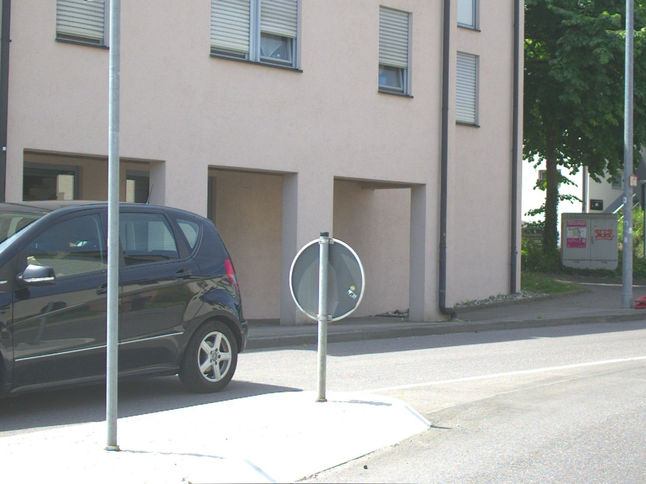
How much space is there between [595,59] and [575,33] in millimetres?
1590

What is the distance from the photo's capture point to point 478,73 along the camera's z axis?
2636 cm

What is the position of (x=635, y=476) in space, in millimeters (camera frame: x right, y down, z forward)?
(1869, 1397, 8325)

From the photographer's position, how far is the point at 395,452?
9002mm

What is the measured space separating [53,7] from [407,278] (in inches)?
389

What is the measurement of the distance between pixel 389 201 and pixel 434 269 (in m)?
2.20

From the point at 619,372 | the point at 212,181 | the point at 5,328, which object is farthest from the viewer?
the point at 212,181

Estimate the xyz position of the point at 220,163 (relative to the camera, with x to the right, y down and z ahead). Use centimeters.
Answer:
(-140, -108, 1897)

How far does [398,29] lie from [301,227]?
3.80 m

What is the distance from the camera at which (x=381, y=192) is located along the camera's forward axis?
24.2 meters

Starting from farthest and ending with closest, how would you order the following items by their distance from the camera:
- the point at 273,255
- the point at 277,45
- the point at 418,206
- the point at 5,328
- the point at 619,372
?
1. the point at 418,206
2. the point at 273,255
3. the point at 277,45
4. the point at 619,372
5. the point at 5,328

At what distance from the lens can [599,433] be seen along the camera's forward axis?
9852 mm

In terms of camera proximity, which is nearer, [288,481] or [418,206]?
[288,481]

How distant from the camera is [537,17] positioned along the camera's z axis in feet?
107

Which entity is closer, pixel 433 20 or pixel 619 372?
pixel 619 372

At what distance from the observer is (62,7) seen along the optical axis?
55.6 feet

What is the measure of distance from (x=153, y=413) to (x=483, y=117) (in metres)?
17.1

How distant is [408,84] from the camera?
22390 mm

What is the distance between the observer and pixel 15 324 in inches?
383

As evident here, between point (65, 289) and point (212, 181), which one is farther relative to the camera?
point (212, 181)

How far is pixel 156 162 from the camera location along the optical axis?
18356mm

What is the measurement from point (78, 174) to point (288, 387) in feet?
32.1

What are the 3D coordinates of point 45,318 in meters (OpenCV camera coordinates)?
(-1.99, 0.55, 9.89)
